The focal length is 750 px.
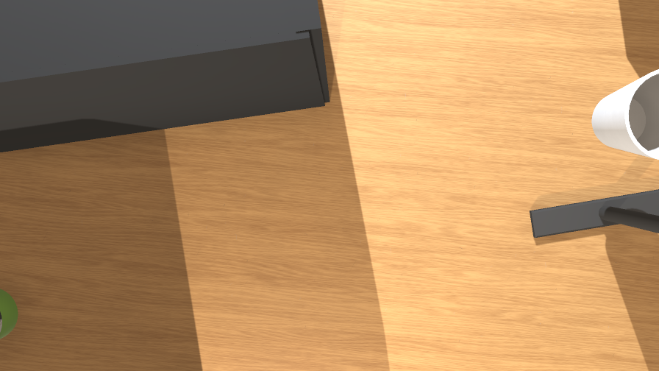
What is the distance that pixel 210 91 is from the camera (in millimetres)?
512

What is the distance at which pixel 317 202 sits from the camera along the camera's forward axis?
83.5 cm

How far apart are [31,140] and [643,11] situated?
65.9cm

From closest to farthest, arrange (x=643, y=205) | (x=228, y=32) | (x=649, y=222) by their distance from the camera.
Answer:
(x=228, y=32)
(x=649, y=222)
(x=643, y=205)

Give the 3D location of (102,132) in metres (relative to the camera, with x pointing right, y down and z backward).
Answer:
(-0.230, -0.053, -0.756)

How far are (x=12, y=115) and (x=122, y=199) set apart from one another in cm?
35.9

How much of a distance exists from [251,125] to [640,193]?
437 millimetres

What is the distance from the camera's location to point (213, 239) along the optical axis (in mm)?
838

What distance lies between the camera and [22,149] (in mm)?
835

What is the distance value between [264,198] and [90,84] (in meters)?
0.451

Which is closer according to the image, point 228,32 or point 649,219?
point 228,32

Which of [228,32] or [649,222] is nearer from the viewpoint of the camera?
[228,32]

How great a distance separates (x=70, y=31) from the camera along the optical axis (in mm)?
343

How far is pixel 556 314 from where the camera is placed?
0.838 meters

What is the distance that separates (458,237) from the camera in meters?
0.835

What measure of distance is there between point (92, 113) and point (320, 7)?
13.91 inches

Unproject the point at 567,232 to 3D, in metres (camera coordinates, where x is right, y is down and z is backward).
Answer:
(0.263, 0.052, -0.823)

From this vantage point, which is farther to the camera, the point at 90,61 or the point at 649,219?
the point at 649,219

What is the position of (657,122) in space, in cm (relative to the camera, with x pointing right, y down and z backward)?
(29.4, -5.6, -66.7)

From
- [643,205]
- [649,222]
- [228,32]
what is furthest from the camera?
[643,205]

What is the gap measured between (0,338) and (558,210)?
0.636 m

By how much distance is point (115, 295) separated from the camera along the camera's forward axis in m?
0.841

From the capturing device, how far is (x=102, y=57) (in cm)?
34.3
